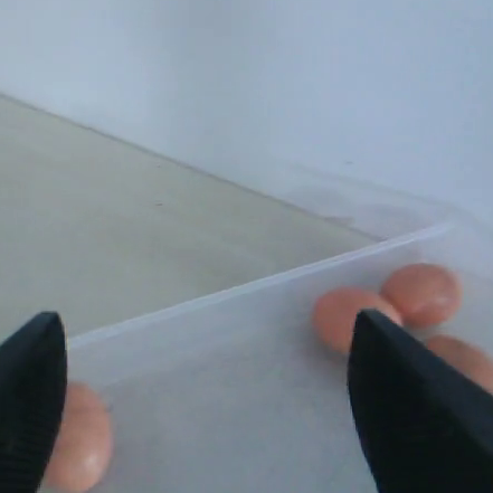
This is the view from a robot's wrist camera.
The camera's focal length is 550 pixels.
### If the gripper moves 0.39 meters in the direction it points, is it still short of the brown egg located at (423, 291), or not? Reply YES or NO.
NO.

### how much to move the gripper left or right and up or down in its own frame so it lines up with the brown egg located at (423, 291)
5.7 inches right / 4.5 inches down.

